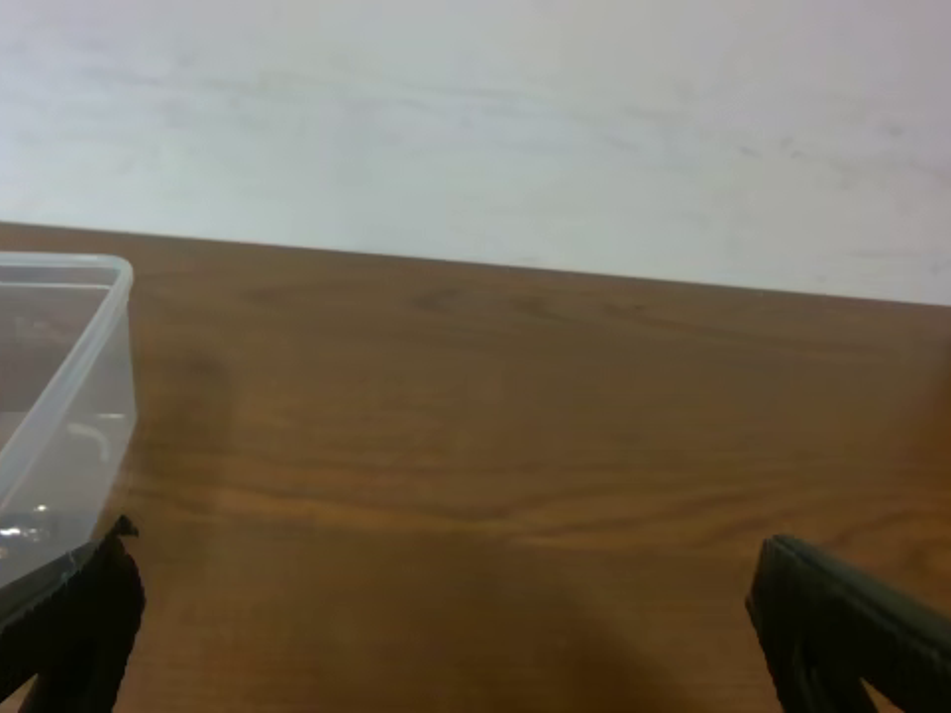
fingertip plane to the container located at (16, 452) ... 11.0 cm
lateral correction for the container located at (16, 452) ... Left
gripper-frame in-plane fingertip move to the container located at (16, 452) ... 14.4 cm to the left, then 4.9 cm down
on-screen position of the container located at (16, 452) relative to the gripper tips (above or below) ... Above
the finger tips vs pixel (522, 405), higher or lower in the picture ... Lower
